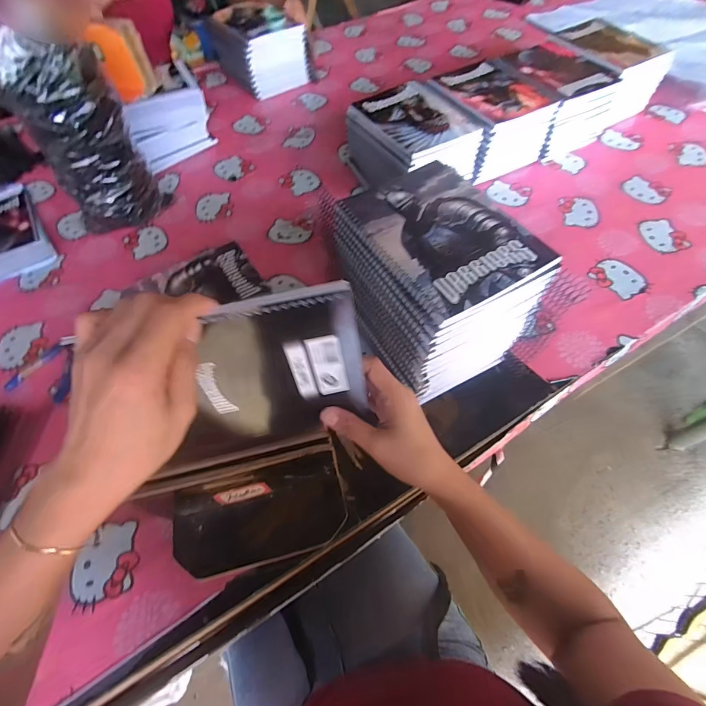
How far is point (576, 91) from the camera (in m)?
0.735
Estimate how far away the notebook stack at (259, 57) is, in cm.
96.6
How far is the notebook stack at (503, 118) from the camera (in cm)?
76.9
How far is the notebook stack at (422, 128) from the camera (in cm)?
73.3
